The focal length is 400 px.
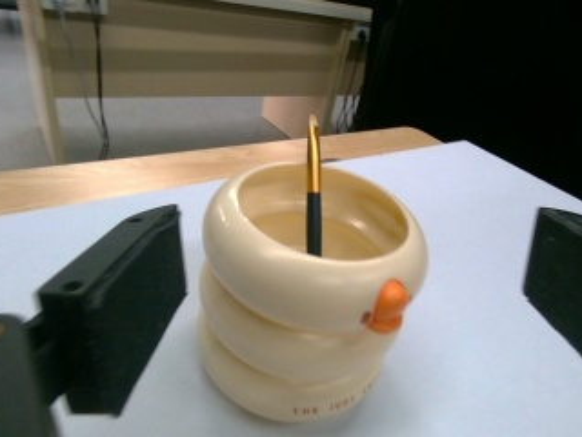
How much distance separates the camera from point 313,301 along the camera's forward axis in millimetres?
143

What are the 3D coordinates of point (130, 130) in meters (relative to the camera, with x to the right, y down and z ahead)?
(-0.755, -0.417, 1.895)

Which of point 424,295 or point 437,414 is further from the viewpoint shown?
point 424,295

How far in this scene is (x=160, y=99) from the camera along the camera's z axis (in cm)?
227.8

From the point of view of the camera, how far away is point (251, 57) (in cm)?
158.0

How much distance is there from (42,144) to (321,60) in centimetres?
121.7

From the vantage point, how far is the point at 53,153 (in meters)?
1.464

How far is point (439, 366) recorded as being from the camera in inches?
9.15

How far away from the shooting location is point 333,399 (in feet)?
0.585

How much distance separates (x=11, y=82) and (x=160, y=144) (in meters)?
0.966

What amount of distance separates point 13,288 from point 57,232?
0.175 feet

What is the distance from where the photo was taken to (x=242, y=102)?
245.2cm

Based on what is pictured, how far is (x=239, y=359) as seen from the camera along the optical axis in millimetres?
177

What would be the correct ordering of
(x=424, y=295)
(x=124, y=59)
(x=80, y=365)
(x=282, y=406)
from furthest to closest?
1. (x=124, y=59)
2. (x=424, y=295)
3. (x=282, y=406)
4. (x=80, y=365)

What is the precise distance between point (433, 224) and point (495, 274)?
0.072m

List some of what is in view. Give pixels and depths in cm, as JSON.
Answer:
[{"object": "cream ringed holder", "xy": [311, 292], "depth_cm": 14.3}, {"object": "thin pen", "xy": [313, 186], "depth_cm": 19.4}]

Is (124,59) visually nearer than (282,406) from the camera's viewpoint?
No

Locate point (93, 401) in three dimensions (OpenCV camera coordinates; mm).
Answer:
(-33, 31, 68)
